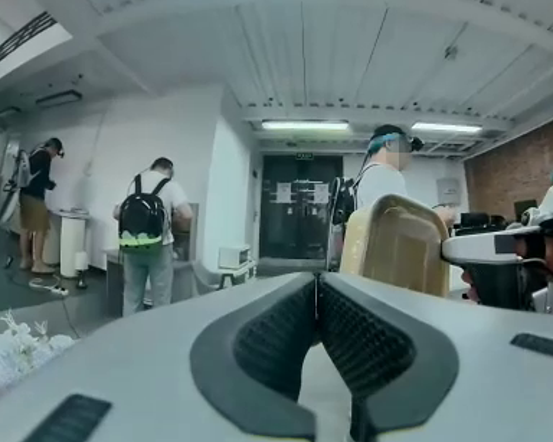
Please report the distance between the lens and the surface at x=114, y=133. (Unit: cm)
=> Approximately 276.6 centimeters.
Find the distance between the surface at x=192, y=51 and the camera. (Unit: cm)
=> Estimated at 196.2 centimeters.
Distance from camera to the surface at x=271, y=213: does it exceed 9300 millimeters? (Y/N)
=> N
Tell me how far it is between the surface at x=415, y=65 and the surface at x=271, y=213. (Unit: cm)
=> Somewhere around 420.0 centimeters.
